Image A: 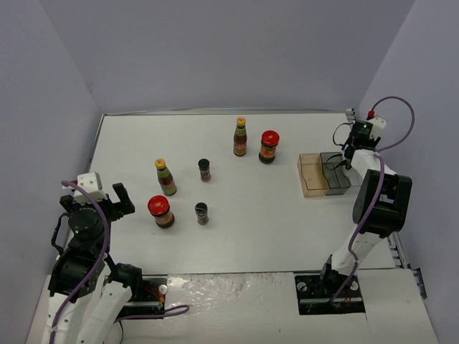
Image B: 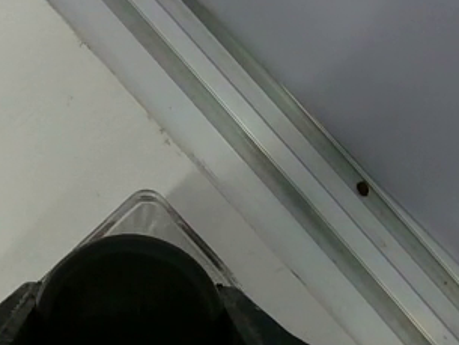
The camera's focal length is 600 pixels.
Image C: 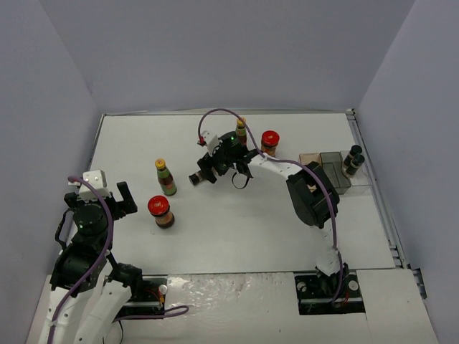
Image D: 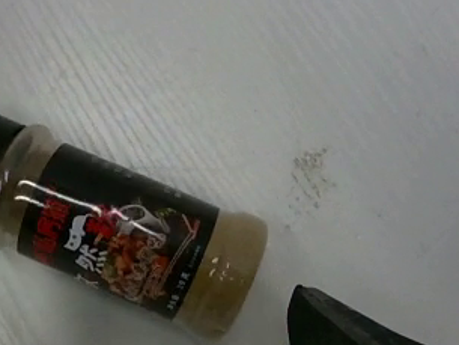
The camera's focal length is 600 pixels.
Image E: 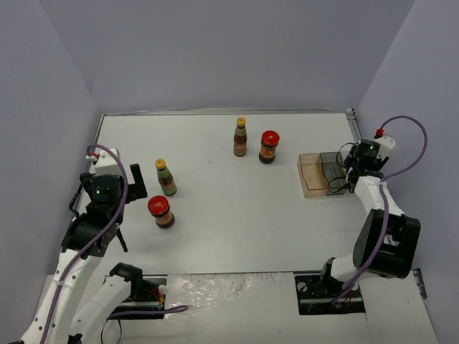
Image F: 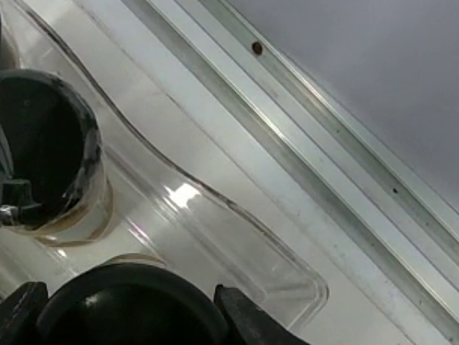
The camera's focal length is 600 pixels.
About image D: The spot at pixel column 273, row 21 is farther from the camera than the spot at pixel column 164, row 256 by 2.0 in.
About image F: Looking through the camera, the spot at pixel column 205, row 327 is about 4.3 in away.
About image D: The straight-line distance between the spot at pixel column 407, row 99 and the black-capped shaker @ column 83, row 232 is 4.7 in.
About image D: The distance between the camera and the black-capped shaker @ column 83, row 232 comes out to 6.2 in.
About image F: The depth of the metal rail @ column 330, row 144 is 12.3 in.
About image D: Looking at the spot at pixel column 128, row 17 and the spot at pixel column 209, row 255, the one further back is the spot at pixel column 128, row 17.
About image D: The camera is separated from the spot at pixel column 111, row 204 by 6.3 in.
